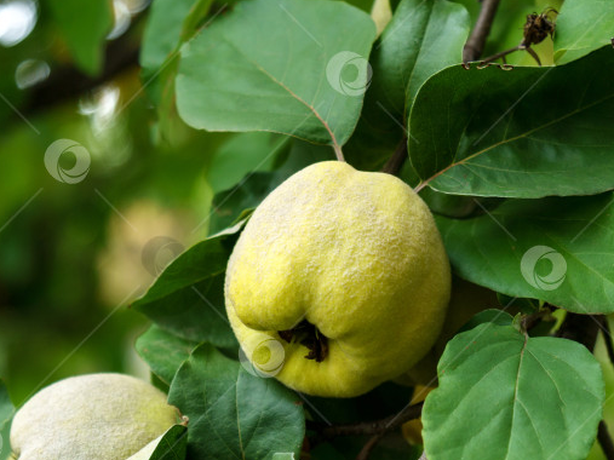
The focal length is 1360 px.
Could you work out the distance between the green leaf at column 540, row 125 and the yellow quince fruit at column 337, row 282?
10.1 cm.
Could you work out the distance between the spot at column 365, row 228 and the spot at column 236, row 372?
7.7 cm.
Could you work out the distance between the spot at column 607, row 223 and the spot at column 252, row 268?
12.3 cm.
